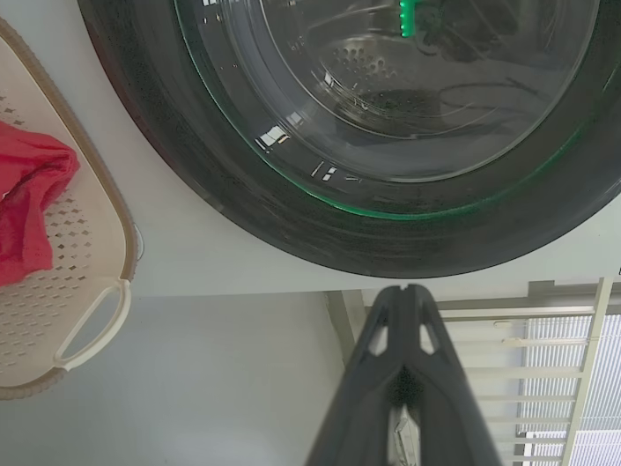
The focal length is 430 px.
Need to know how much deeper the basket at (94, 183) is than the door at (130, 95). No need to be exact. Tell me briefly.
by 11 cm

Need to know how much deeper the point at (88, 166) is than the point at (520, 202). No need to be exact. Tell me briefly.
by 13 cm

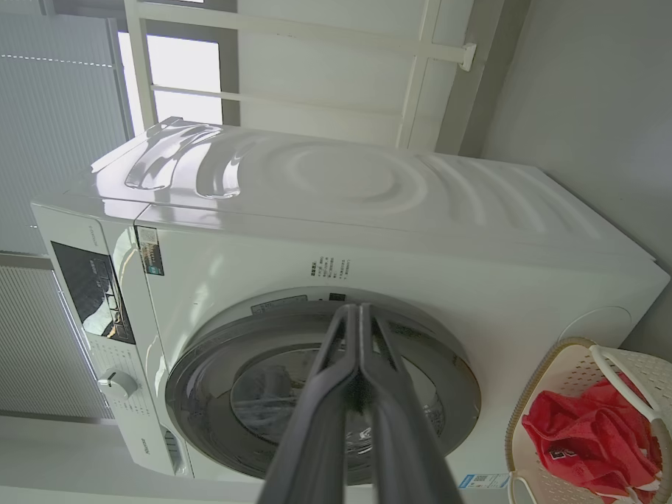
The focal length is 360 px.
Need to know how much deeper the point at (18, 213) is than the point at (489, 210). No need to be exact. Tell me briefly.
by 123 cm

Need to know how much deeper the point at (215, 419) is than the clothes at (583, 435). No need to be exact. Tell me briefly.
by 15 cm

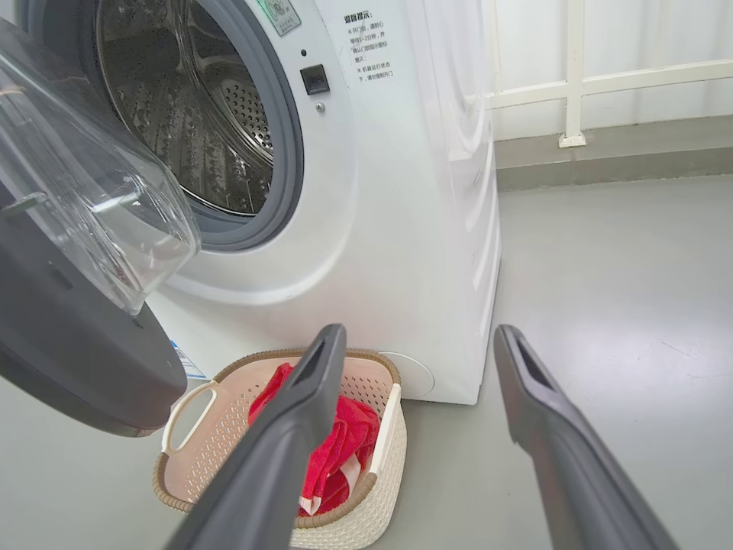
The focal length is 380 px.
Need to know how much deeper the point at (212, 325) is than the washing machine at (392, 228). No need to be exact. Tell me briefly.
by 24 cm

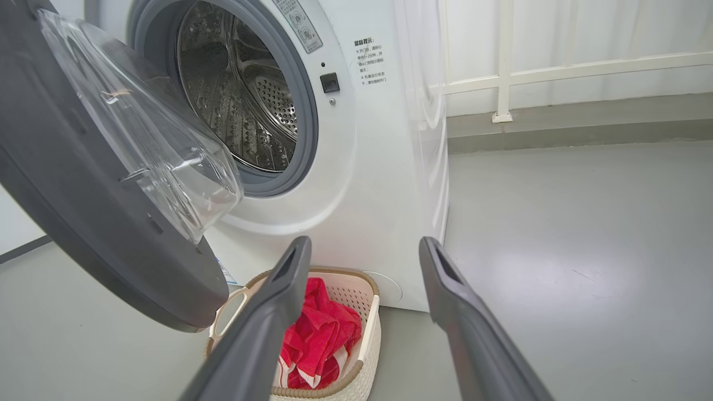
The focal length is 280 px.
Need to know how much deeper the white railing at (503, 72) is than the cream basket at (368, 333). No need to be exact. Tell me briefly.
by 68 cm

